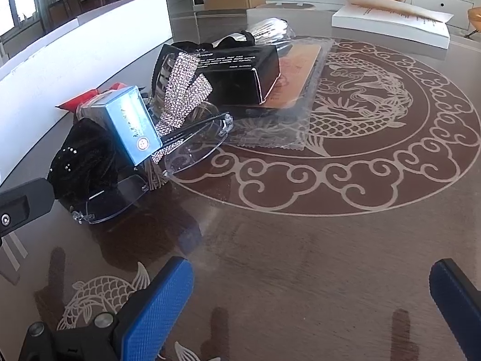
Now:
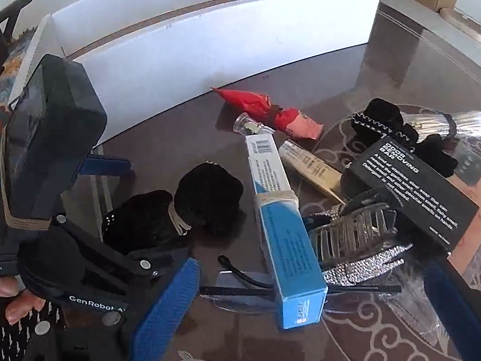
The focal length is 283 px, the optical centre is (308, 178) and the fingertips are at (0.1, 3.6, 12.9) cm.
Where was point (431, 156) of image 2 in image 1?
[228, 49]
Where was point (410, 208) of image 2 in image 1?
[209, 68]
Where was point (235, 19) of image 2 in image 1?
[57, 55]
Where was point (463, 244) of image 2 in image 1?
[287, 84]
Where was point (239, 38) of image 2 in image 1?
[66, 66]
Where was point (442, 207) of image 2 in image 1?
[238, 56]
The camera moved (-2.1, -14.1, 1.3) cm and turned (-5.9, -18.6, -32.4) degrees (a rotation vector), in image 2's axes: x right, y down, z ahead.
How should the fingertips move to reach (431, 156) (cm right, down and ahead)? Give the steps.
In image 1: (228, 49)
Lens distortion: too large to triangulate
Depth: about 23.2 cm
Right of the camera: about 10.8 cm
Down from the camera: about -1.9 cm
Offset = (right, down, depth) - fingertips = (10.8, -1.9, 23.2) - (0.1, 3.6, 12.9) = (10.7, -5.5, 10.3) cm
If I closed now, would that point be between the fingertips? no
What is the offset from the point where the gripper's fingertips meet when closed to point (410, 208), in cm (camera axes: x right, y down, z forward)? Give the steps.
In image 1: (209, 68)
Lens distortion: too large to triangulate
Depth: about 18.5 cm
Right of the camera: about 7.0 cm
Down from the camera: about 2.1 cm
Offset = (right, down, depth) - fingertips = (7.0, 2.1, 18.5) - (0.1, 3.6, 12.9) = (6.9, -1.5, 5.6) cm
If I closed now, would that point be between the fingertips? no
